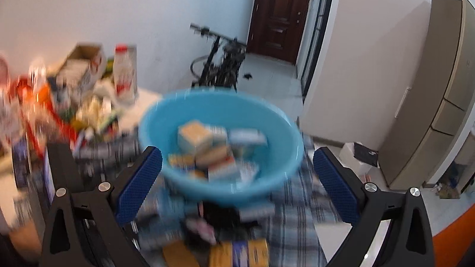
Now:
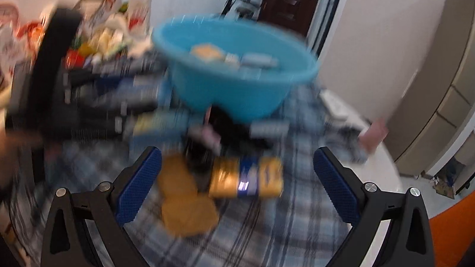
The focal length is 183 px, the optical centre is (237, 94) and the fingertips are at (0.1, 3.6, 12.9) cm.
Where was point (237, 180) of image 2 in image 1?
[231, 260]
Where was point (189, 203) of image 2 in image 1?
out of view
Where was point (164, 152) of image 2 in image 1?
[168, 240]
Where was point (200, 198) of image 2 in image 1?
out of view
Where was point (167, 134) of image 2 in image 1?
[168, 223]
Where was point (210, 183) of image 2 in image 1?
[209, 262]
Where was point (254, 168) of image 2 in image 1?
[244, 251]
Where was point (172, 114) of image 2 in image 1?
[170, 204]
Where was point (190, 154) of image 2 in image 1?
[190, 239]
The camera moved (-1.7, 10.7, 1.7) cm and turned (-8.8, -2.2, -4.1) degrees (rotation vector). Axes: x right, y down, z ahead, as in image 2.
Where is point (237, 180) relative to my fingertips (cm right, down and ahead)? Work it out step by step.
Same point in image 1: (231, 260)
Lens distortion: too large to triangulate
Estimated depth ≈ 20.0 cm
Right of the camera ≈ 0.0 cm
Down from the camera ≈ 10.1 cm
From the fingertips = (right, down, depth) - fingertips = (0.0, 10.1, 20.0) - (0.1, 3.6, 12.9) = (-0.1, 6.5, 7.1) cm
Between the fingers? no
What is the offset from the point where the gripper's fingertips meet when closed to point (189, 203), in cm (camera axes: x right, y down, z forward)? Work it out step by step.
Same point in image 1: out of view, so can't triangulate
Estimated depth ≈ 17.2 cm
Right of the camera ≈ -5.4 cm
Down from the camera ≈ 12.1 cm
From the fingertips = (right, down, depth) - fingertips = (-5.4, 12.1, 17.2) - (0.1, 3.6, 12.9) = (-5.5, 8.5, 4.3) cm
Between the fingers? no
